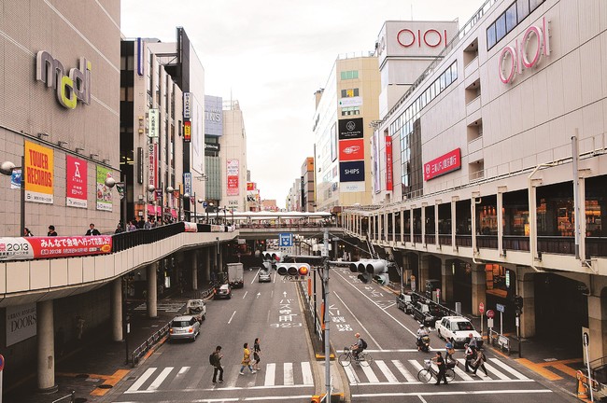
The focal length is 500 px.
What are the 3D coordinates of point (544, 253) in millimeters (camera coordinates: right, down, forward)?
(11872, 2549, 24344)

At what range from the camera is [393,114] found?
3120 inches

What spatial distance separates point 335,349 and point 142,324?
56.8ft

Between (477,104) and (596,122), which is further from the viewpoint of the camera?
(477,104)

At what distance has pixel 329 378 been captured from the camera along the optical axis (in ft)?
61.4

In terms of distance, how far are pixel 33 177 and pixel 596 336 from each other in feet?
104

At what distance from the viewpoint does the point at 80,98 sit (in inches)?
1366

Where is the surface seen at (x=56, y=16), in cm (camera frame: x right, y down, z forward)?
(-1569, -1177, 3144)

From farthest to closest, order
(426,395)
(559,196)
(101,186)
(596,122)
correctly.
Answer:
(101,186) → (559,196) → (596,122) → (426,395)

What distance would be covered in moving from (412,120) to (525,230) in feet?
103

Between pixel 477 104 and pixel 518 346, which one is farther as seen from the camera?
pixel 477 104

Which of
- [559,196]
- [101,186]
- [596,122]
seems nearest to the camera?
[596,122]

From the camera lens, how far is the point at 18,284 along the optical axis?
17.9 meters

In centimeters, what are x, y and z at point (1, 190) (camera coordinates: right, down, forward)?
(-1574, -56, 2580)

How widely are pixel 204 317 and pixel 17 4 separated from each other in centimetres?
2637

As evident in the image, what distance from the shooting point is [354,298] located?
177 feet

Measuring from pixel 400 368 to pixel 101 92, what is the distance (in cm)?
3063

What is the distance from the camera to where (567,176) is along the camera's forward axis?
23562 mm

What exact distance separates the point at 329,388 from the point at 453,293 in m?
39.8

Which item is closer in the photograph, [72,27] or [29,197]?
[29,197]

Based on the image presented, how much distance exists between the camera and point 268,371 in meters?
26.5

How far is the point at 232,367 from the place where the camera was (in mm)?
27641

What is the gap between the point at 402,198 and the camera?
7269cm
